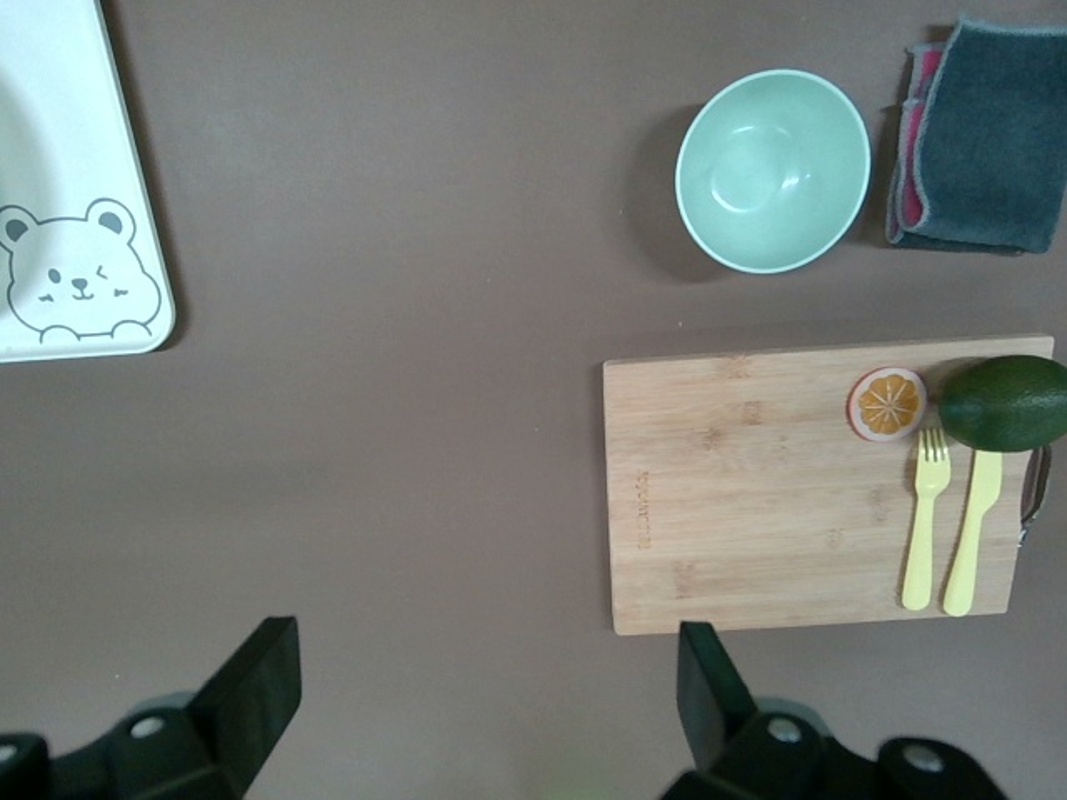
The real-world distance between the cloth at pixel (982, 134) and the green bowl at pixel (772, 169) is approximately 14 cm.
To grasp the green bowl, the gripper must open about 12 cm.
